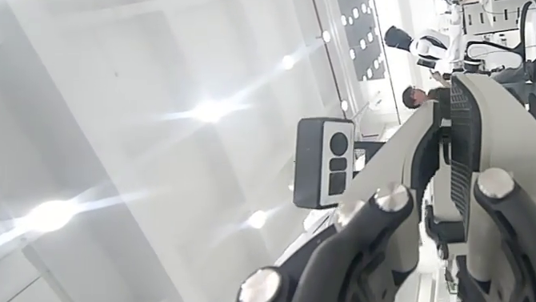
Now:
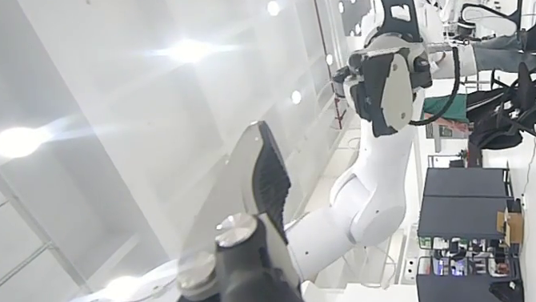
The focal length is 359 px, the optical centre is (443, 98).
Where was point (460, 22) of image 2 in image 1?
[466, 59]
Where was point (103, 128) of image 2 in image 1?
[131, 195]
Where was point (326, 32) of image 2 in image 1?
[340, 79]
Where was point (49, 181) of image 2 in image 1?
[80, 251]
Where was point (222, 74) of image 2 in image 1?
[242, 130]
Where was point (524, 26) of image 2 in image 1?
[529, 58]
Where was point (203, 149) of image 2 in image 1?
[226, 206]
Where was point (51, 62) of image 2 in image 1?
[83, 135]
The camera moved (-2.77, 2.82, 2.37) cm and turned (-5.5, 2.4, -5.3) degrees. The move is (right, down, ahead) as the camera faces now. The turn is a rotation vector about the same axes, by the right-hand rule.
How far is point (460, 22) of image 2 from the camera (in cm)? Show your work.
Match in image 1: (466, 59)
Lens distortion: small
With the camera's turn undone = (466, 59) rotated by (5.5, -2.4, 5.3) degrees = (456, 25)
Parallax in x = 456 - 460 = -4 px, too small to triangulate
Estimated depth: about 323.1 cm
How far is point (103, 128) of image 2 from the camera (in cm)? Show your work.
Match in image 1: (131, 195)
Lens distortion: small
With the camera's turn undone = (131, 195) rotated by (5.5, -2.4, 5.3) degrees = (103, 132)
Parallax in y = 132 - 128 = 4 px, too small to triangulate
Estimated depth: about 317.5 cm
